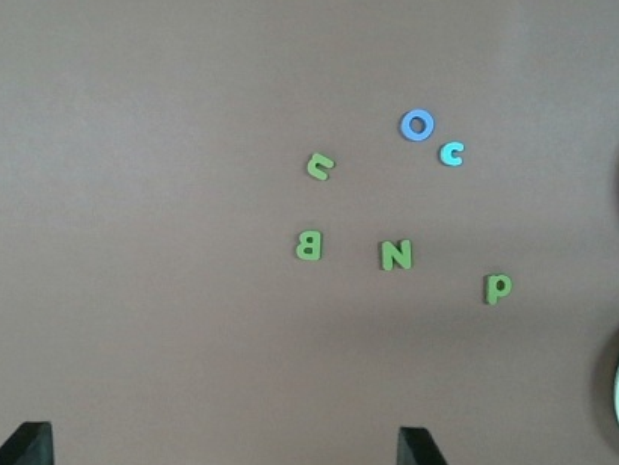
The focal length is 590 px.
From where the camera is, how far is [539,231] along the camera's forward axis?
66.0cm

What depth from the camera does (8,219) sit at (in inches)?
24.01

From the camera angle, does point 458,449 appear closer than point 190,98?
No

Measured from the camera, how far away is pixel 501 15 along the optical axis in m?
0.638

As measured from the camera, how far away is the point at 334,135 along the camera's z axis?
633mm

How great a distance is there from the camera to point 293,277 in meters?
0.641

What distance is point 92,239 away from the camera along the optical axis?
61.9cm

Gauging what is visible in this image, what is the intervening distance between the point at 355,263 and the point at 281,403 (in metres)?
0.177

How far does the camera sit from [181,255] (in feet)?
2.063

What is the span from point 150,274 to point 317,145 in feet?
0.751

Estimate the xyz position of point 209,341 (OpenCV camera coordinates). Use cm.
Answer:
(-11.1, 12.1, 63.9)

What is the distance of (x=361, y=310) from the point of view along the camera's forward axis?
0.650 m

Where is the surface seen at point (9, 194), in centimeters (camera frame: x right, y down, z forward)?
(-32.4, -4.2, 60.8)

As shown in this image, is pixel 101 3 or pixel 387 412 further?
pixel 387 412

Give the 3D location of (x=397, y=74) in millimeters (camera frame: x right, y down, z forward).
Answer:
(93, -168, 633)

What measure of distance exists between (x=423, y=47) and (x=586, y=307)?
0.338m

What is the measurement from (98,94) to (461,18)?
0.394m

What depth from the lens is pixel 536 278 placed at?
664 millimetres

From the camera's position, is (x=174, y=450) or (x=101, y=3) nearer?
(x=101, y=3)

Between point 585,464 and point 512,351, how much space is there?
0.159 metres

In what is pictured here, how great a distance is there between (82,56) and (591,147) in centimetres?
55.6
